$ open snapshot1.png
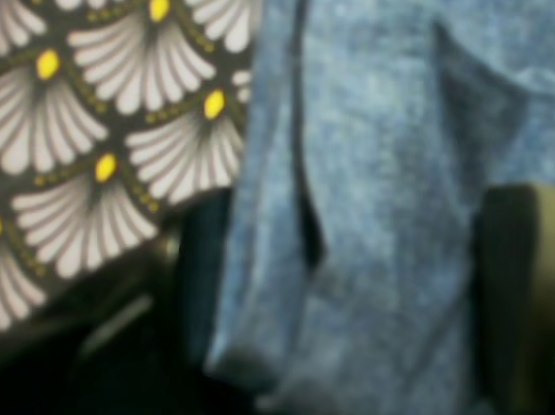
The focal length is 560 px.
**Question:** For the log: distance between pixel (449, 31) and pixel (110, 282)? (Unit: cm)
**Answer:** About 7.6 cm

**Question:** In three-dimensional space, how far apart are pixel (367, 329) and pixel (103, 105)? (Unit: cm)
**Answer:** About 8.7 cm

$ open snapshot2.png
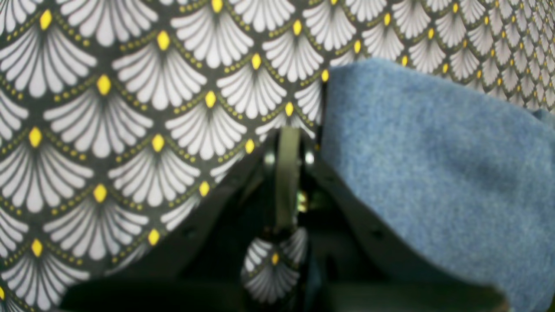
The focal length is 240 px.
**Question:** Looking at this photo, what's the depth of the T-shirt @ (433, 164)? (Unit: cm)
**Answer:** About 13.3 cm

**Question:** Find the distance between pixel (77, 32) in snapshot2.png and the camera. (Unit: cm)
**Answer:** About 8.5 cm

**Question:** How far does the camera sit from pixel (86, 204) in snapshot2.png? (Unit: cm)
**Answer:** About 9.1 cm

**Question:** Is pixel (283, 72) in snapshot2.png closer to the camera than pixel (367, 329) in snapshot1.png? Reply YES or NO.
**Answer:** NO

